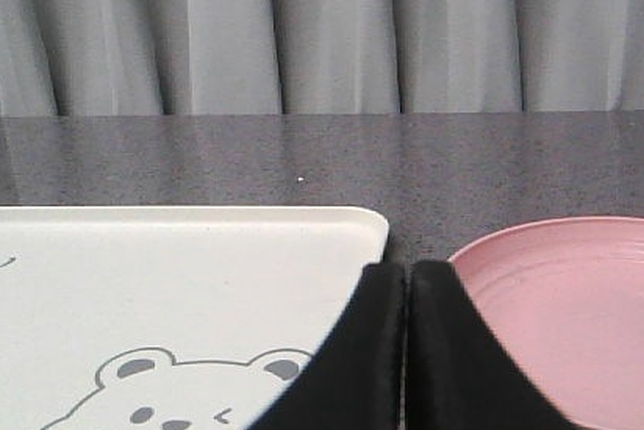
How far sideways must you move the gripper to be aligned with the tray @ column 94, row 346?
A) 152 mm left B) 152 mm right
=> A
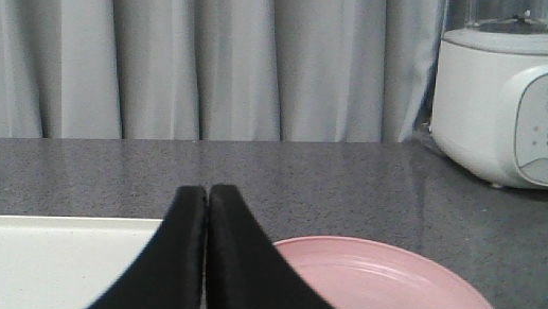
How far sideways must you move the gripper to be aligned with the pink plate @ column 403, row 297?
A) 156 mm left B) 156 mm right
=> B
